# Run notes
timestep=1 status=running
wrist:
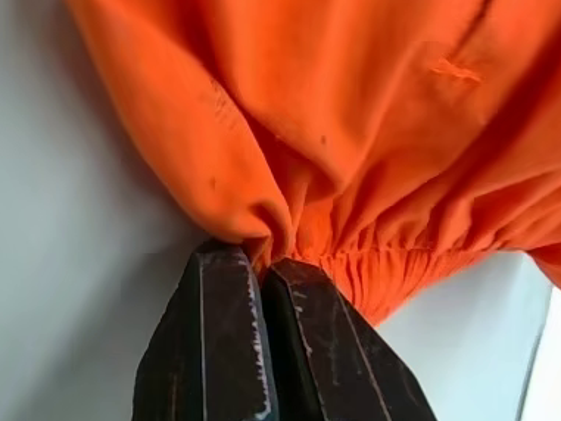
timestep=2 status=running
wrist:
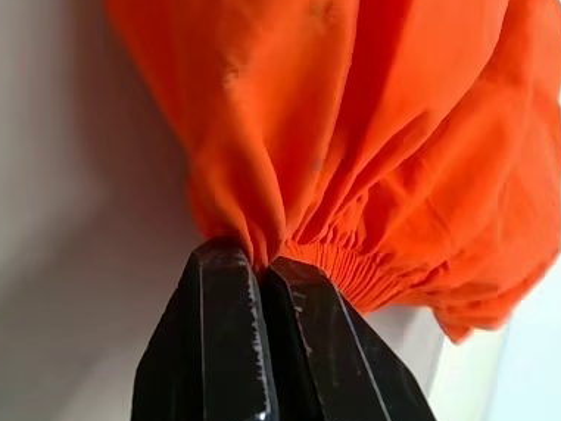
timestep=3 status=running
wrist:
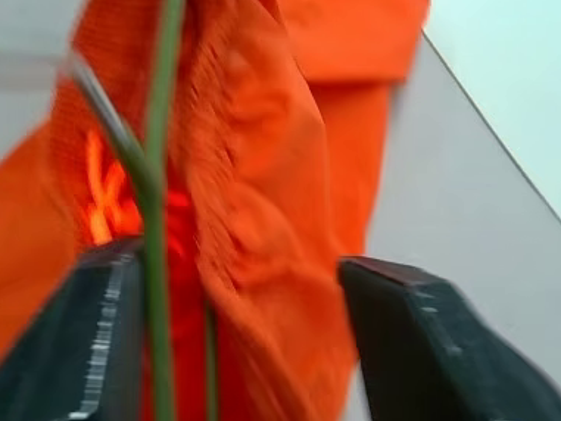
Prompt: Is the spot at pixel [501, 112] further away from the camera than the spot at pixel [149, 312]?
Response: yes

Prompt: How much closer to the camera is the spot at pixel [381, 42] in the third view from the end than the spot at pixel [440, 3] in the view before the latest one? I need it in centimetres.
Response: 2.3 cm

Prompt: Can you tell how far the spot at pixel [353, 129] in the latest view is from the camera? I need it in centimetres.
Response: about 30.4 cm

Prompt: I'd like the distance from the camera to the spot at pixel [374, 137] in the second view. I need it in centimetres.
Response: about 10.5 cm

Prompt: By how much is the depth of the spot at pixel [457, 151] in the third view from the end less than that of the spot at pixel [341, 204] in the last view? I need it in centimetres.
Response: 18.5 cm

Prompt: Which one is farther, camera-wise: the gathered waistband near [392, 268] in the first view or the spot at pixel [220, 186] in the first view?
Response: the gathered waistband near [392, 268] in the first view

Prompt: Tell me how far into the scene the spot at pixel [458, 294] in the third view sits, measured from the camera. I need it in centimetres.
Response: about 8.1 cm

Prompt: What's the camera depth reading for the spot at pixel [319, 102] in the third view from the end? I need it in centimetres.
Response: about 8.5 cm

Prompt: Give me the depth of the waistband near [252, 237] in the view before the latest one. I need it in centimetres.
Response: about 8.8 cm

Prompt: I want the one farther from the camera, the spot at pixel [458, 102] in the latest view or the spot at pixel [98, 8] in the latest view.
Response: the spot at pixel [458, 102] in the latest view

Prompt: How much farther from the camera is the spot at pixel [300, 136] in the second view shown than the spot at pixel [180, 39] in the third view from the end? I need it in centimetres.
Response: 2.3 cm

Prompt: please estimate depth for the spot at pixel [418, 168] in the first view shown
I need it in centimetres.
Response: about 10.3 cm

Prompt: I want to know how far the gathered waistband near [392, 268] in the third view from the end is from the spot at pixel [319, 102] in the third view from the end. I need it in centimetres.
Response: about 4.5 cm

